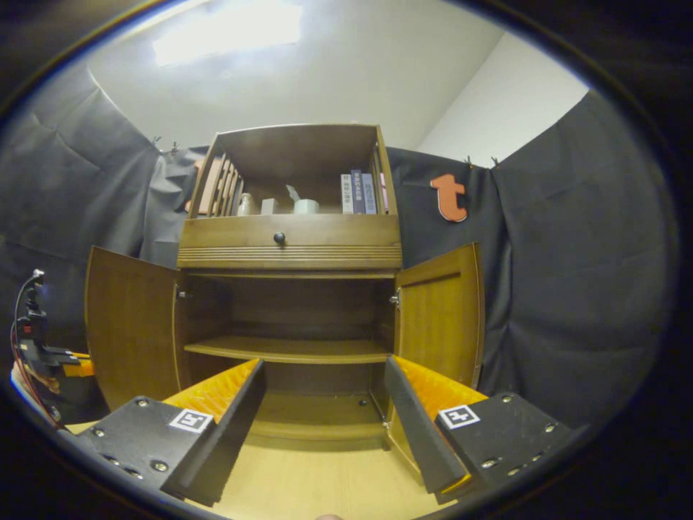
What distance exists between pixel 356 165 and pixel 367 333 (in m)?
0.784

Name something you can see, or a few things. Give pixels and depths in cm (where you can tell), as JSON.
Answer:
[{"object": "wooden floor", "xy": [307, 484]}, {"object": "inner shelf", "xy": [293, 350], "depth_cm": 57.9}, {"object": "brown wooden shoe cabinet", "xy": [290, 250], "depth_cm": 50.8}]

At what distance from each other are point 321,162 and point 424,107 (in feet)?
5.785

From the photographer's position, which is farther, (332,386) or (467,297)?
(332,386)

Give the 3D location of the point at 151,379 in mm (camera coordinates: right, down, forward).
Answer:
(-412, 295, 303)

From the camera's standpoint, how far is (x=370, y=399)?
0.756 metres

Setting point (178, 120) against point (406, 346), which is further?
point (178, 120)

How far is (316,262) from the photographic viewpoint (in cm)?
50.4

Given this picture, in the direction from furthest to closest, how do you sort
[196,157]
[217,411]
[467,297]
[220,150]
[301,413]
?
[196,157] → [220,150] → [301,413] → [467,297] → [217,411]

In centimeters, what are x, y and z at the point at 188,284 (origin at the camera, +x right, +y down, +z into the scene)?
(-41.9, 7.4, 51.3)

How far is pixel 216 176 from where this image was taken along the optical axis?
2.280ft

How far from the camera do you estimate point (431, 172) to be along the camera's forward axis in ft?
3.562

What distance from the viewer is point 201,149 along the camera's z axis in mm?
906

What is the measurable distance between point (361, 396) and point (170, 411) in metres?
0.920

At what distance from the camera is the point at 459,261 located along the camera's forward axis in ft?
0.921

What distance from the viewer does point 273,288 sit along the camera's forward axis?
842 mm

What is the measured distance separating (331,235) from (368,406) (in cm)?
70.1

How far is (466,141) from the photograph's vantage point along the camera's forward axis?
145.5cm
